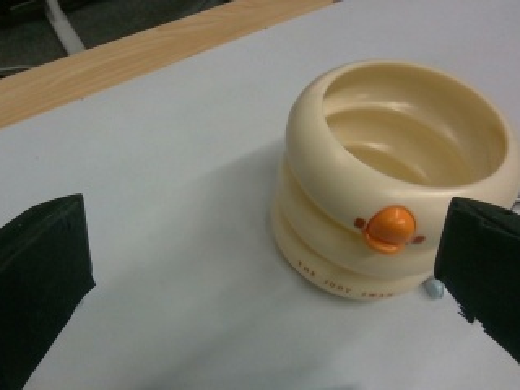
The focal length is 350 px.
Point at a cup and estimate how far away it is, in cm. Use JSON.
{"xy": [402, 142], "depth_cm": 21.0}
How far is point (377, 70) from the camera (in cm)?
17.7
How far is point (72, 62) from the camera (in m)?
0.361
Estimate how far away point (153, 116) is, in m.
0.290
